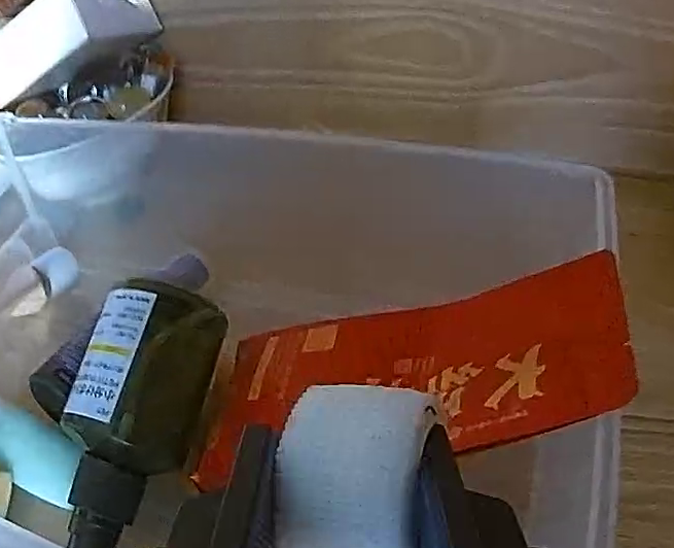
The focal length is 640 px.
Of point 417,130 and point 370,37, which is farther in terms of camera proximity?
point 417,130

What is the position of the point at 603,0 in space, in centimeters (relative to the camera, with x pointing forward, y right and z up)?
(25.9, 12.4, 12.8)

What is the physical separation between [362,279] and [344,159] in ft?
0.173

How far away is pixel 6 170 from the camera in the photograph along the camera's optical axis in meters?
0.264

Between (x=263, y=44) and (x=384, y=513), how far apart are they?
0.278 metres

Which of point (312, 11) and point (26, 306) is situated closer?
point (26, 306)

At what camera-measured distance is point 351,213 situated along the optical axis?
0.226 metres

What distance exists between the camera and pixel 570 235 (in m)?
0.200

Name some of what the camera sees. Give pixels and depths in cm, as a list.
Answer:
- white roll (349, 484): 10.2 cm
- bin (594, 430): 12.2 cm

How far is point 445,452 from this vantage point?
0.346ft

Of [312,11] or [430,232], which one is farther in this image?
[312,11]

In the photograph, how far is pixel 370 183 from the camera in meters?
0.215

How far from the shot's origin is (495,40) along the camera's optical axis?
0.947 ft

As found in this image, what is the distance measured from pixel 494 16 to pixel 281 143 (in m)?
0.139

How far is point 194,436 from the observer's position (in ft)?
0.610

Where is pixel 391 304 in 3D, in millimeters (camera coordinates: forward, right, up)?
(246, 21, -12)

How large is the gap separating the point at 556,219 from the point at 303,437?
12.8 cm

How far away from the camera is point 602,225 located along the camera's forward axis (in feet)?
0.556
